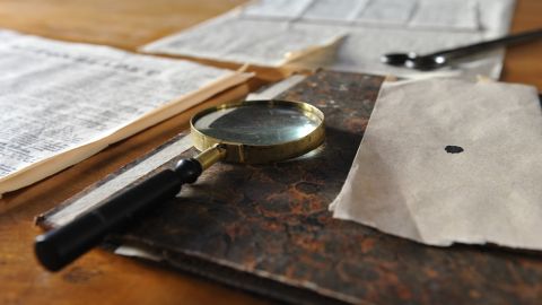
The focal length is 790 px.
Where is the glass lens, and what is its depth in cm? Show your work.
Pixel: (258, 123)
Opposite edges: (194, 124), (321, 122)
Size in pixels = sqrt((321 - 194)**2 + (124 - 122)**2) = 127 px
Actual size ~ 7.1 cm
Distance from the camera = focal length * actual size / size in pixels = 790 * 7.1 / 127 = 44.2 cm
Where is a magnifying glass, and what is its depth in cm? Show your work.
Pixel: (215, 146)
Opposite edges: (36, 254), (309, 105)
Size in pixels = sqrt((309 - 36)**2 + (254 - 105)**2) = 311 px
Actual size ~ 16.3 cm
Distance from the camera = focal length * actual size / size in pixels = 790 * 16.3 / 311 = 41.4 cm
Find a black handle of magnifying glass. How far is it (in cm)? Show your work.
Pixel: (111, 216)
Opposite edges: (38, 259), (199, 164)
Size in pixels = sqrt((199 - 38)**2 + (259 - 164)**2) = 187 px
Actual size ~ 8.2 cm
Distance from the camera = focal length * actual size / size in pixels = 790 * 8.2 / 187 = 34.6 cm
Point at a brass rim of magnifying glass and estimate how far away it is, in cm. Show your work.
Pixel: (262, 149)
Opposite edges: (192, 139), (324, 132)
Size in pixels = sqrt((324 - 192)**2 + (139 - 132)**2) = 132 px
Actual size ~ 6.9 cm
Distance from the camera = focal length * actual size / size in pixels = 790 * 6.9 / 132 = 41.3 cm
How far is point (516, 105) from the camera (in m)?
0.480
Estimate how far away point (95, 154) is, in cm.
47.5
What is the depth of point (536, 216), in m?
0.365
